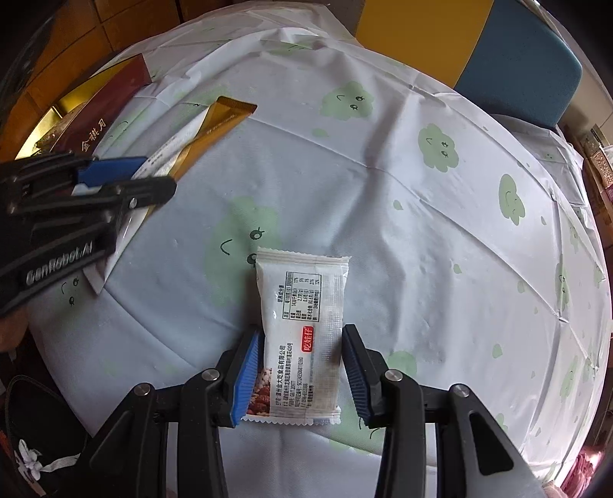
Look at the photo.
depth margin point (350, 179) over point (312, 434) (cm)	4
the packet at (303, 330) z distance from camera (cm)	11
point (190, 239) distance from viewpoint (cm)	13
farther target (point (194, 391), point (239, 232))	point (239, 232)
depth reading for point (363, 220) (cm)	14
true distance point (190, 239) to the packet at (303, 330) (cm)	8
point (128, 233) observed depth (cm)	12
